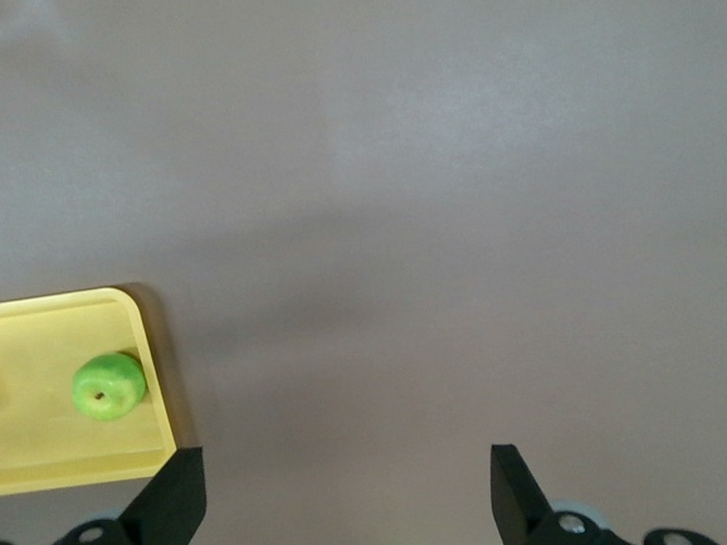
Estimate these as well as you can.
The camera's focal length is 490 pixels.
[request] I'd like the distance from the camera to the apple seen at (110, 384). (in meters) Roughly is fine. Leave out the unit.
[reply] 0.59
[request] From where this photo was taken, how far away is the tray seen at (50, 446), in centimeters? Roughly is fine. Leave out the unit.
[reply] 69
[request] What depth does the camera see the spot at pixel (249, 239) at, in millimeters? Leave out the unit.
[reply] 612
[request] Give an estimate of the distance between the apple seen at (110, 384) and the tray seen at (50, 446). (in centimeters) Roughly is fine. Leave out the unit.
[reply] 20
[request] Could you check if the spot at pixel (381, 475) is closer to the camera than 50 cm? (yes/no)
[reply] No.
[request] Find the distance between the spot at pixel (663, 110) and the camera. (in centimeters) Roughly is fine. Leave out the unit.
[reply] 55
